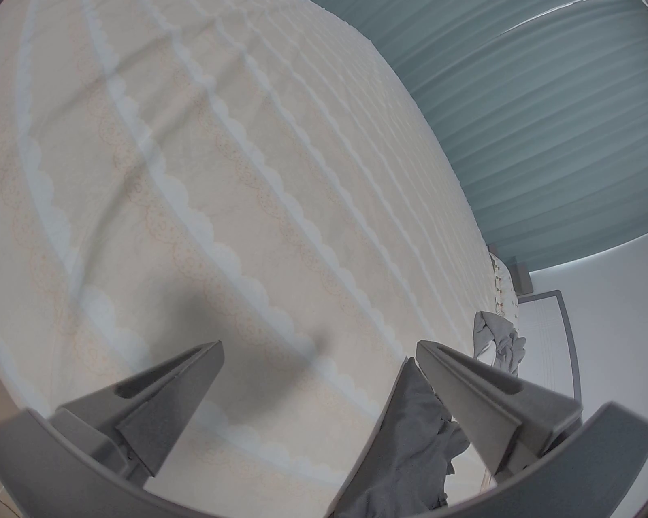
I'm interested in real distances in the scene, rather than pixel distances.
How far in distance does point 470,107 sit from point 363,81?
1115mm

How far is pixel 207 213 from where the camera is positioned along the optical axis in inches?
5.01

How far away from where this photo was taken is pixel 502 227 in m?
1.283

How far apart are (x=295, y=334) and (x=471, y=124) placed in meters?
1.582

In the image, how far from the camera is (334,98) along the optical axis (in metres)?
0.278

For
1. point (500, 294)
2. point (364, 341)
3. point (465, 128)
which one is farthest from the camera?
point (465, 128)

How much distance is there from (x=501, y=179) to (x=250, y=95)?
5.341 ft

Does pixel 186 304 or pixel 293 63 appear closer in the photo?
pixel 186 304

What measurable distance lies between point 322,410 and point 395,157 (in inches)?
16.41

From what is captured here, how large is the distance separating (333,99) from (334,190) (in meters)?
0.182

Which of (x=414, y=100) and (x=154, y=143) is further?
(x=414, y=100)

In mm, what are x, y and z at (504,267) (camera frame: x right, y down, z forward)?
(1153, 72, 1100)

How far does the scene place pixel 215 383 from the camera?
10.7 cm

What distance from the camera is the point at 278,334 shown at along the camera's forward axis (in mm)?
143

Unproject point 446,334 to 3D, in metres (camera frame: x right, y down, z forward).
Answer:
(0.229, 0.144, 0.352)

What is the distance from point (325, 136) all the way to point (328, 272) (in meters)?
0.168

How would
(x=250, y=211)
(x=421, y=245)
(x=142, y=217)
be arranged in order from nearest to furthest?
(x=142, y=217), (x=250, y=211), (x=421, y=245)

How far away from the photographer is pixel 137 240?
95 millimetres

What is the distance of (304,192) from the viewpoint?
0.627 ft

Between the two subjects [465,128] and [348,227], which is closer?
[348,227]

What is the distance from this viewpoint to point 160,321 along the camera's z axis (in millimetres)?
96

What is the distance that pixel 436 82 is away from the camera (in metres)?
0.966

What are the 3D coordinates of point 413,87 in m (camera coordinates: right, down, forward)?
(0.598, -1.110, 1.057)
